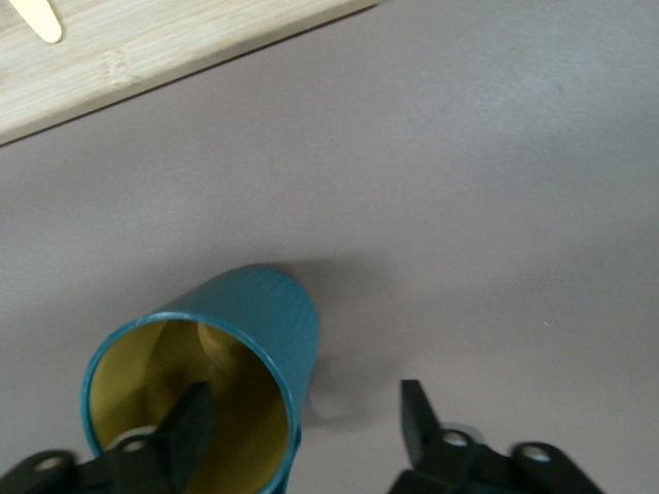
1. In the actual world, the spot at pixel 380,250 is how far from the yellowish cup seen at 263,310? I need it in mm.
84 millimetres
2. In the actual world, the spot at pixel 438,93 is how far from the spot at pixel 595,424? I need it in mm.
206 millimetres
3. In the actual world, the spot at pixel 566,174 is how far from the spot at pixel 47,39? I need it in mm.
288 millimetres
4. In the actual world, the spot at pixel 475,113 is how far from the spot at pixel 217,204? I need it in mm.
149 millimetres
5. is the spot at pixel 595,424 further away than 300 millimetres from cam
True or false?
false
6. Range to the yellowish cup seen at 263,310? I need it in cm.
16.5 centimetres
